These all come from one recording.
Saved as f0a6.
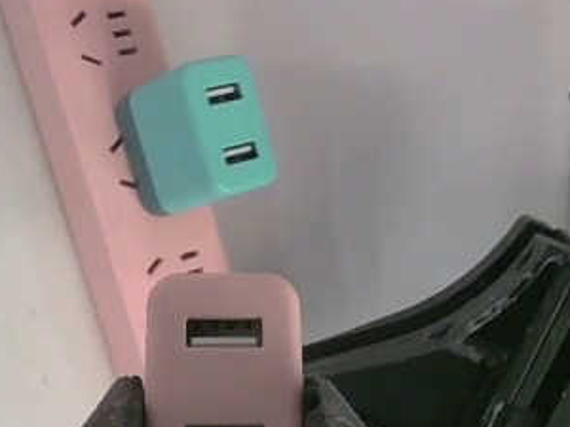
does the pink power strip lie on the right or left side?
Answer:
left
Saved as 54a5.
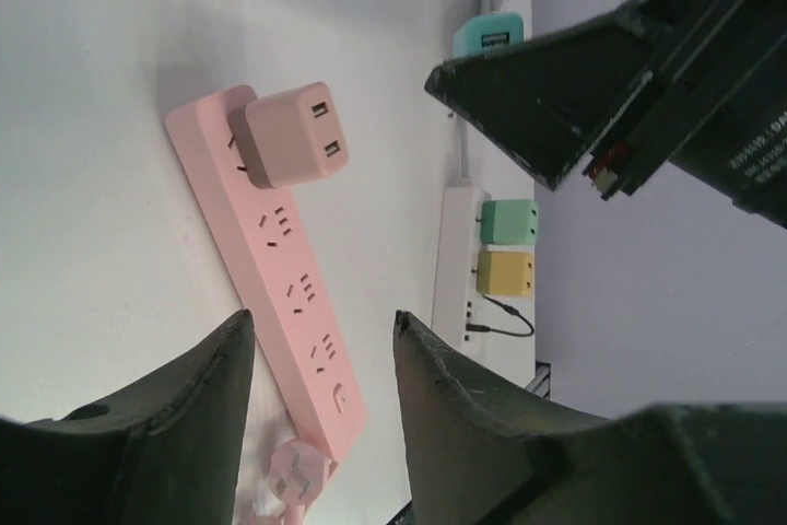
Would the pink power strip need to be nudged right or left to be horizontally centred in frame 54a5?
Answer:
right
